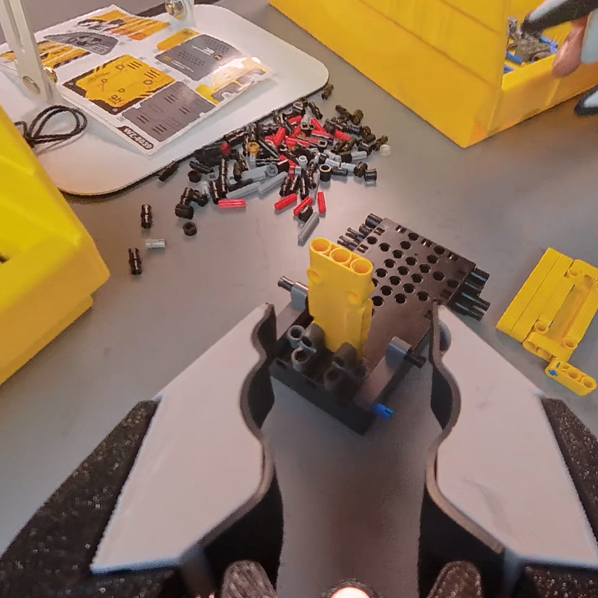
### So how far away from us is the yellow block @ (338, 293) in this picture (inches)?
Approx. 5.7 inches.

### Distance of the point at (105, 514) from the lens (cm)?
Approx. 7.0 centimeters.

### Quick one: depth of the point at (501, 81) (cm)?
Approx. 24.7 centimeters.

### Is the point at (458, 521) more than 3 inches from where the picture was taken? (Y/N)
N.

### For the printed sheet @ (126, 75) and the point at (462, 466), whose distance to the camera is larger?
The printed sheet @ (126, 75).

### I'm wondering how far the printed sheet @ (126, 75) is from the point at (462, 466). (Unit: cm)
Approx. 35.9 centimeters.

